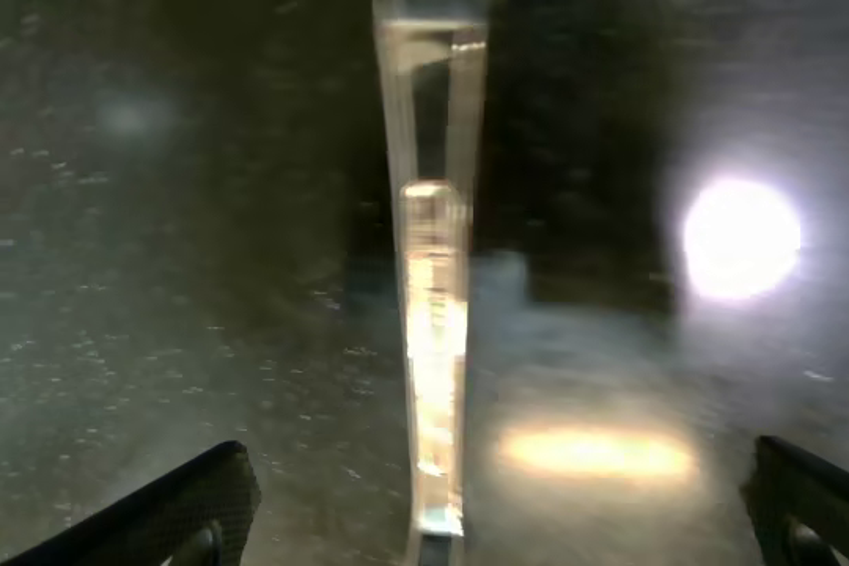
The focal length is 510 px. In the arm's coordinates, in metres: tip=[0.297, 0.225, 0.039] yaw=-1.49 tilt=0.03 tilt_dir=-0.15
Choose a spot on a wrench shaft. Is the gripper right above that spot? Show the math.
Wrench shaft: at (433, 316)
Where the gripper would land: (496, 372)
Offset right in the picture ≈ -0.015 m
Offset up in the picture ≈ 0.015 m
Picture right, in the arm's axes = (cos(yaw), sin(yaw)) = (cos(-1.49), sin(-1.49)) = (0.081, -0.997)
Picture up, in the arm's axes = (-sin(yaw), cos(yaw)) = (0.997, 0.081)
Move = offset right · picture right + offset up · picture up = -0.015 · (0.081, -0.997) + 0.015 · (0.997, 0.081) = (0.014, 0.016) m
New position = tip + move = (0.297, 0.225) + (0.014, 0.016) = (0.311, 0.241) m
Distance to move = √(0.014² + 0.016²) = 0.021 m
Lined up (within 0.02 m)? 0.021 ≥ 0.02, so no
